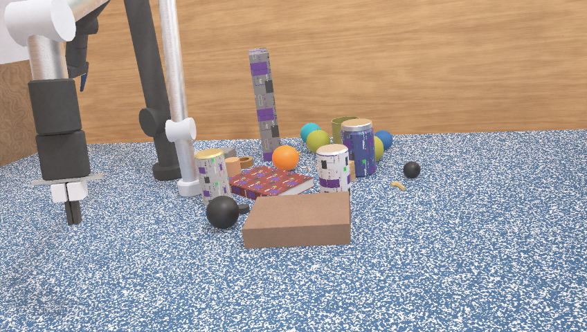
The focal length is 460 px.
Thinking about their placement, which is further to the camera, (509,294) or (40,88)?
(509,294)

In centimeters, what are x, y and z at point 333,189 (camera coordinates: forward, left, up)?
(94.2, -8.2, -4.9)

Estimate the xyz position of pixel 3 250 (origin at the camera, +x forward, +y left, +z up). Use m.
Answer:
(0.949, 0.603, -0.176)

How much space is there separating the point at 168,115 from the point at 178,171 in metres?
0.154

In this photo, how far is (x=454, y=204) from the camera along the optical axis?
0.909 metres

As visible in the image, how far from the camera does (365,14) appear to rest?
144.6 cm

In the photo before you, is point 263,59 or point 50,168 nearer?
point 50,168

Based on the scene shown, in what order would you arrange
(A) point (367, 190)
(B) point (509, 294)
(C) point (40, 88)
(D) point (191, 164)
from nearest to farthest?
(C) point (40, 88) → (B) point (509, 294) → (A) point (367, 190) → (D) point (191, 164)

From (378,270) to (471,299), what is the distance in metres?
0.144

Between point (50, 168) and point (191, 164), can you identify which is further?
point (191, 164)

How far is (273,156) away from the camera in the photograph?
47.22 inches

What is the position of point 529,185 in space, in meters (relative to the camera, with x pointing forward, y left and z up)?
(0.955, -0.492, -0.040)

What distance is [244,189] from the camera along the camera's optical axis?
106.7 centimetres

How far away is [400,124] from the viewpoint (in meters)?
1.534

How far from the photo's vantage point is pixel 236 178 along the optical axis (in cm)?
113.2

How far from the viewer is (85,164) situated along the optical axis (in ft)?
1.955

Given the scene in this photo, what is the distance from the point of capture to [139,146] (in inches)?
65.05

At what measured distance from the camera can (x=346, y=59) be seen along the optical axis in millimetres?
1513

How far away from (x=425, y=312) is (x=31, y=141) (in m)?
1.630

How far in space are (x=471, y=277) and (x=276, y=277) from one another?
29.7cm

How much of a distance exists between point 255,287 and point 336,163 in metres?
0.321

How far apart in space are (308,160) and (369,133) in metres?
0.253

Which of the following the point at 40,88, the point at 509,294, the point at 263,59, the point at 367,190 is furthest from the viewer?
the point at 263,59
